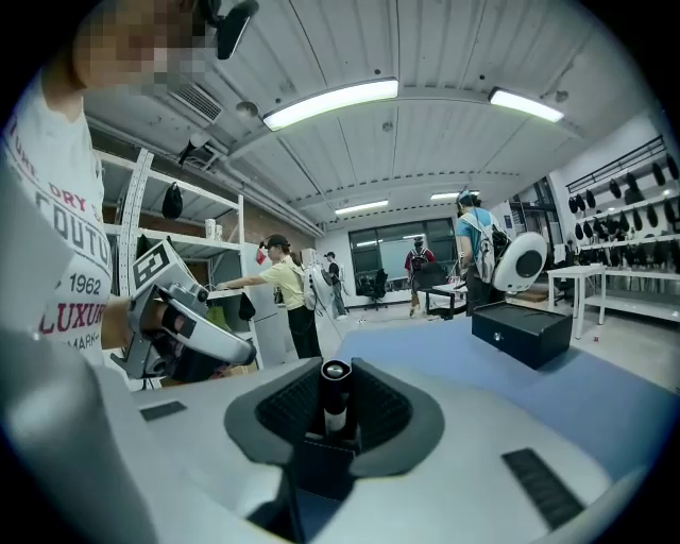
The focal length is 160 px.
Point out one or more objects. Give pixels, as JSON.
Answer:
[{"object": "pen", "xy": [335, 395]}]

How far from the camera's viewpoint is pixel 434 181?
2.770m

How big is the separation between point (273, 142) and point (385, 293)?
160.57 inches

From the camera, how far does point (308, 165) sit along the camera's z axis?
88.61 inches

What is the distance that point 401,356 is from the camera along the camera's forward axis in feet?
1.227

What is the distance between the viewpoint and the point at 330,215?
4.120 metres

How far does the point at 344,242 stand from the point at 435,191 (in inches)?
106.78

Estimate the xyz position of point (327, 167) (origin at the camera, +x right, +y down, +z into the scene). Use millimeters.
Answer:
(-213, -1789, 2372)

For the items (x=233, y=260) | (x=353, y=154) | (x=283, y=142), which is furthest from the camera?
(x=353, y=154)

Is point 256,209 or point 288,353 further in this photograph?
point 256,209

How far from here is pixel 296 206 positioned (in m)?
3.283

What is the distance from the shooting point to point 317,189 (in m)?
3.031

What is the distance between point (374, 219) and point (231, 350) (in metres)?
4.679

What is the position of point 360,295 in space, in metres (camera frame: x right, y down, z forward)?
(0.565, 0.598, 4.446)

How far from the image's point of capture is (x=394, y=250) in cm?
435.9

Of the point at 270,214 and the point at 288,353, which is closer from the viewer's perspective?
the point at 288,353

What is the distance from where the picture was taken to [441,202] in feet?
13.106

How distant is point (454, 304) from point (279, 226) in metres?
3.376
